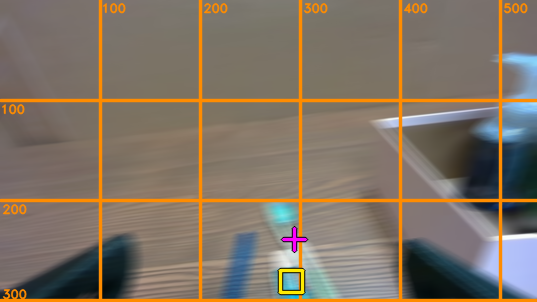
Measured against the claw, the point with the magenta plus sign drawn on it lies right.
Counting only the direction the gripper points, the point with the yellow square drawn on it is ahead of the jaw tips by 3.8 inches.
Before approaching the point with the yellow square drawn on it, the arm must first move 0.8 inches right and 5.4 inches down.
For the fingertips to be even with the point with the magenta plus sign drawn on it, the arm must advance 6.1 inches.
